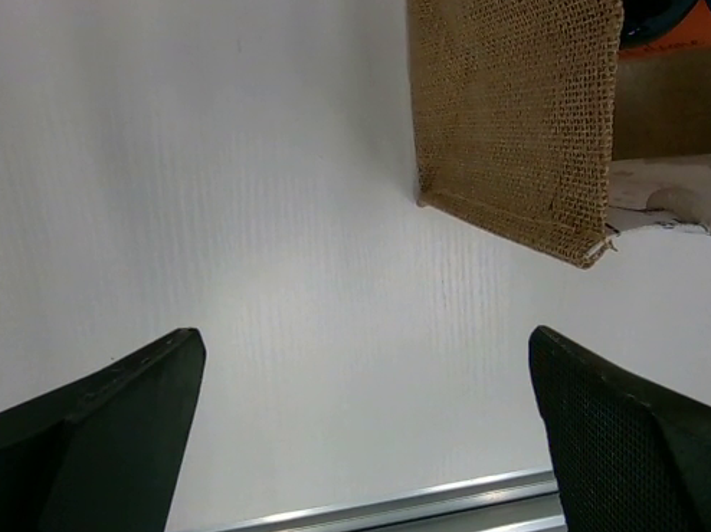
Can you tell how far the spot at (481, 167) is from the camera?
Estimated at 23.9 centimetres.
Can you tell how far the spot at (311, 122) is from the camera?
Estimated at 29.4 centimetres.
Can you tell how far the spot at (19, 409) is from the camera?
Estimated at 9.3 centimetres.
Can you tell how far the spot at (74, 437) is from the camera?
Estimated at 8.6 centimetres.
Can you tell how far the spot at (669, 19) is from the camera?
Estimated at 17.8 centimetres.
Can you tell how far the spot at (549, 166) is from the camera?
Estimated at 18.9 centimetres.
